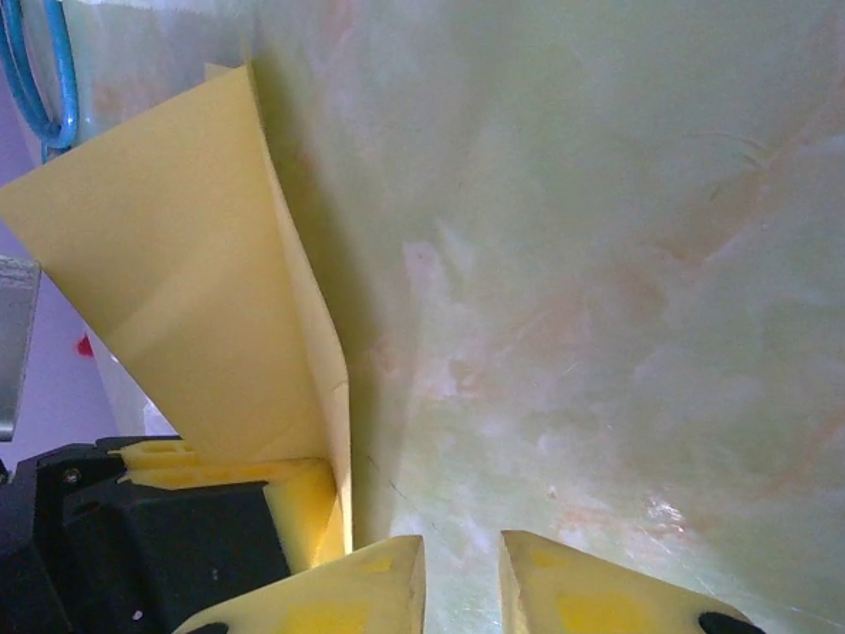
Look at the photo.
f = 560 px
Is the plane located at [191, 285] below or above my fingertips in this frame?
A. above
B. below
A.
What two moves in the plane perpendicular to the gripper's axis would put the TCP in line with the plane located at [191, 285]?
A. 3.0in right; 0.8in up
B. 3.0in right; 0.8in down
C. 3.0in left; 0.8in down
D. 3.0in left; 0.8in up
D.
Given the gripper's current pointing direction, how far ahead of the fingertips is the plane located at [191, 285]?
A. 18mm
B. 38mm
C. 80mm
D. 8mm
C.
